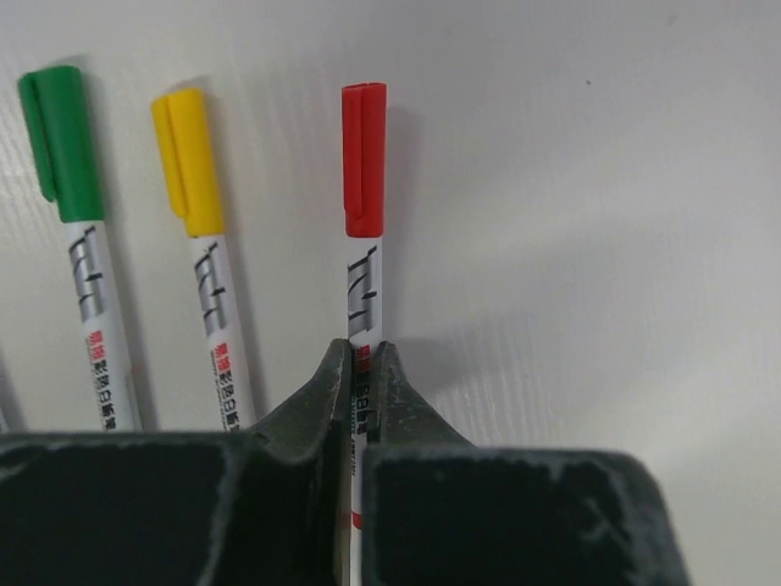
the yellow cap at pixel 179,110 camera distance (centimeters): 13.2
the red cap at pixel 364,100 camera distance (centimeters): 11.4
width of the yellow cap at pixel 179,110 (centimeters): 1.4
the red cap at pixel 364,100 est. width (centimeters): 1.0
